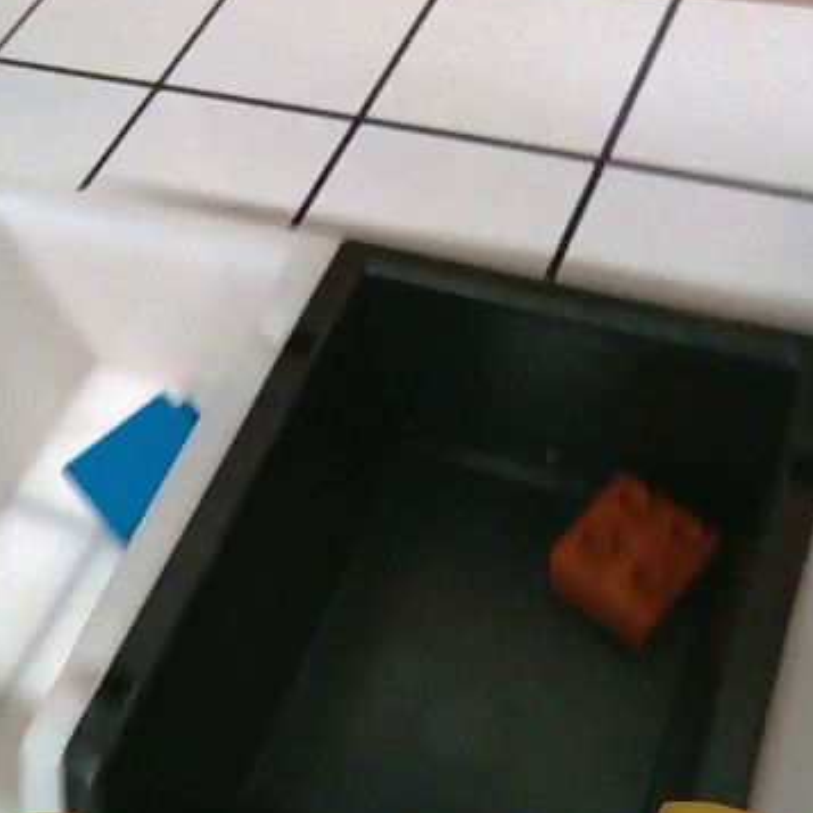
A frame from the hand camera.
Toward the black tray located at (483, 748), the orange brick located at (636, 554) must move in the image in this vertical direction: down.
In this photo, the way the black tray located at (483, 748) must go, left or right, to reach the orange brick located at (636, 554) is right.
